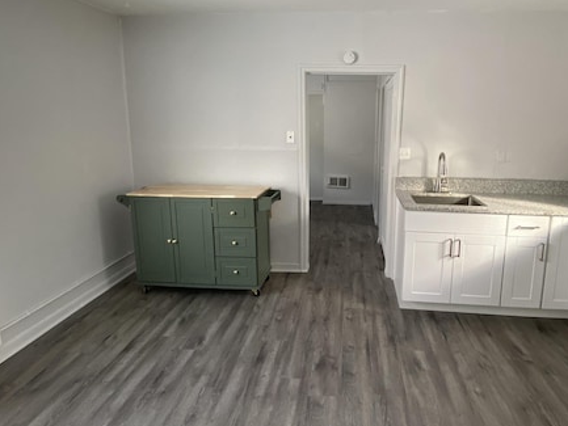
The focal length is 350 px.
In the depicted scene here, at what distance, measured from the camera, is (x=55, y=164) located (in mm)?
2789

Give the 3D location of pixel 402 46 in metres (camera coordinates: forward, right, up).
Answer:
(2.71, 1.02, 1.44)

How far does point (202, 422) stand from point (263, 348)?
0.61 m

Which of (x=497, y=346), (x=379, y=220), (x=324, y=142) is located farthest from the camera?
(x=324, y=142)

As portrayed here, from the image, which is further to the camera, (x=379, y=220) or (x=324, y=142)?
(x=324, y=142)

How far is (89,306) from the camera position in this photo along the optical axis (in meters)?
3.14

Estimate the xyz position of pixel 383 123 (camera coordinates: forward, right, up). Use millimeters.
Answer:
(3713, 1152, 1026)

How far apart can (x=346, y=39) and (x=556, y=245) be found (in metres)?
2.32

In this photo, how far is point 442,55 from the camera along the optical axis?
104 inches

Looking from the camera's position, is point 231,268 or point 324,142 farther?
point 324,142

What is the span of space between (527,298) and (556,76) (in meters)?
1.84

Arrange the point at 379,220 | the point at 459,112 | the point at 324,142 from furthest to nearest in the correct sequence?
the point at 324,142
the point at 379,220
the point at 459,112

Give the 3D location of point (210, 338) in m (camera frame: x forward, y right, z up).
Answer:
(2.62, -0.48, -0.85)

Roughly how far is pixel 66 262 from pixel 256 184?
1576mm

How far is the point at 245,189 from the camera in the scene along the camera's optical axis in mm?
3185

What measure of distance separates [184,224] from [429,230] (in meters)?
2.00

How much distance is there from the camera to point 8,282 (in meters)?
2.56

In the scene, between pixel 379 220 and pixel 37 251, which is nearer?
pixel 37 251

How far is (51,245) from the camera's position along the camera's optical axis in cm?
284

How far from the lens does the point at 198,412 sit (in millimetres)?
2018

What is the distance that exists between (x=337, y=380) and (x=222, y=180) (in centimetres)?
203

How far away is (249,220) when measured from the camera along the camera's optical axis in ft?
9.64

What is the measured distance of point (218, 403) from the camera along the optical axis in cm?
206
